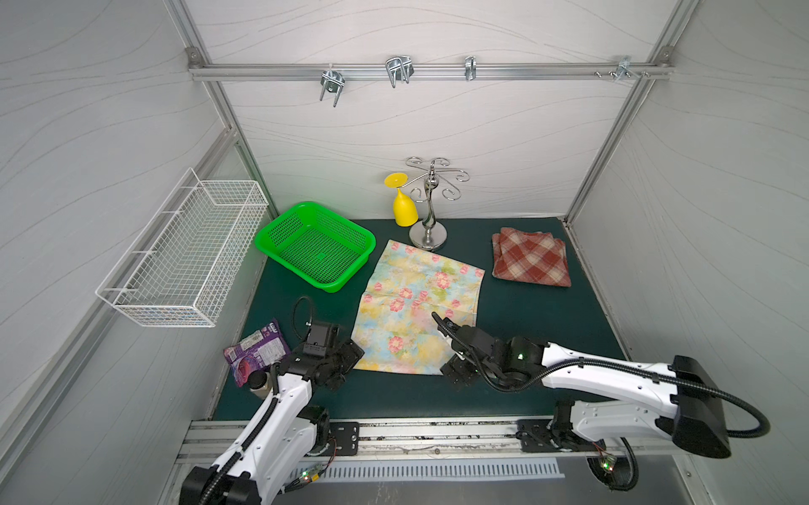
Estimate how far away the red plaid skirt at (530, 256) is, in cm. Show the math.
Actual size: about 26.2 cm
Edges: (492, 252), (568, 261)
Size in the image = sqrt((568 - 492)^2 + (261 - 252)^2) = 77 px
Focal length: about 310 px
Distance = focal length * actual size / size in the image = 310 * 26.2 / 77 = 105.5 cm
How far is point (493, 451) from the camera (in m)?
0.742
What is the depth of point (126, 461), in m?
0.598
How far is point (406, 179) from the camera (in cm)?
96.5
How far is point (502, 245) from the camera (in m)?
1.107
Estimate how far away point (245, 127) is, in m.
0.963
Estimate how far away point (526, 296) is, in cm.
102.7
